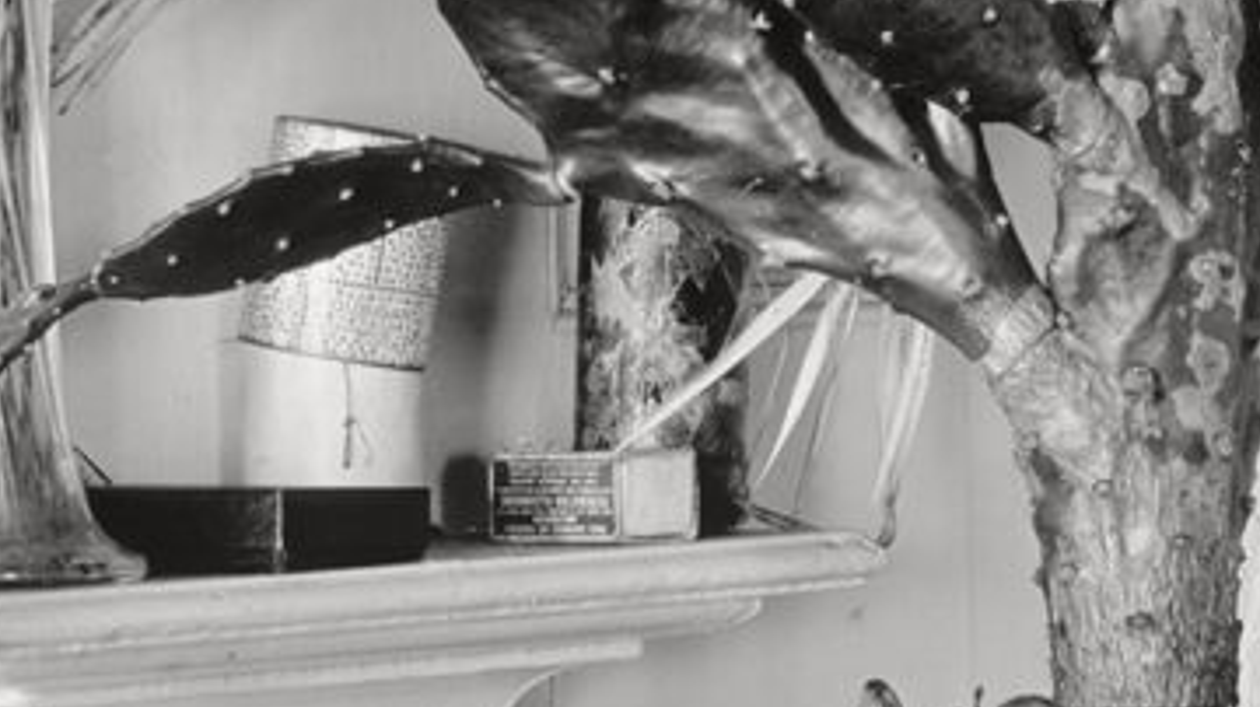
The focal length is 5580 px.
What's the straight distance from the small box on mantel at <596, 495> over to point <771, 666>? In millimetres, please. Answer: 164 mm
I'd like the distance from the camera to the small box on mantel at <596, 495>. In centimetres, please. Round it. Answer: 202 cm
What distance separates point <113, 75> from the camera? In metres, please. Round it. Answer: 1.99 m
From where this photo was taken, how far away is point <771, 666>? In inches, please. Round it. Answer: 85 in
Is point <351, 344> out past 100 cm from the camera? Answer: Yes
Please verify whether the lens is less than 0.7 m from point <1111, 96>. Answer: No
